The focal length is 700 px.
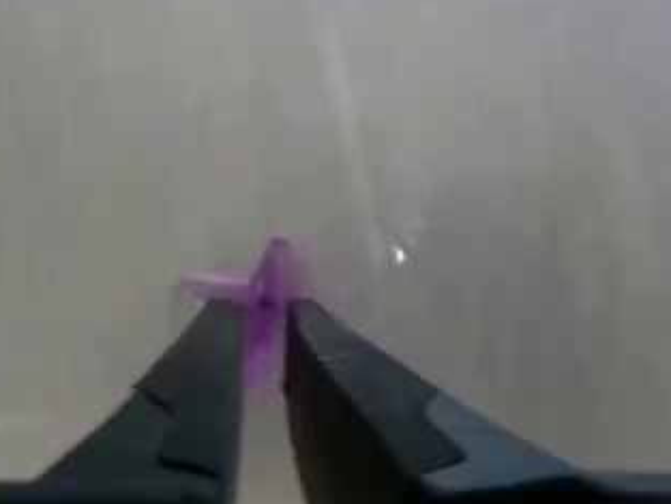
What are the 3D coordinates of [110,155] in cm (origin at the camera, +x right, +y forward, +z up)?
(-4.1, 12.4, 1.8)

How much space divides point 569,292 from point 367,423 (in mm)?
48

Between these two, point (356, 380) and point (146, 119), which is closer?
point (356, 380)

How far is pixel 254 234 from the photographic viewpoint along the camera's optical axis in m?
0.118

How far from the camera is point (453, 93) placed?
0.369 ft

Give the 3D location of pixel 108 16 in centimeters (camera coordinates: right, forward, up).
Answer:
(-4.2, 12.5, 4.4)

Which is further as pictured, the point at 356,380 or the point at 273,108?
the point at 273,108

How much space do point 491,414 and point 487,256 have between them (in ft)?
0.077

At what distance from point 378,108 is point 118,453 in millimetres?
73

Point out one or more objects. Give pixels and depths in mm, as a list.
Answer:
- small purple trinket [269, 294]: 117 mm

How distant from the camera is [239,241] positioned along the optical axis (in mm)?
119

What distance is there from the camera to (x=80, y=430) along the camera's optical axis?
0.124m

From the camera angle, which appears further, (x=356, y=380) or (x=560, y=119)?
(x=560, y=119)

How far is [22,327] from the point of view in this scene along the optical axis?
127 mm

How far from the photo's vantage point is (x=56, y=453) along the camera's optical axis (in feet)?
0.410

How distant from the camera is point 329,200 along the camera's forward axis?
0.116 meters

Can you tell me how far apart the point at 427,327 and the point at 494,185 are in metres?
0.024

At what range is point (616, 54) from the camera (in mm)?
108
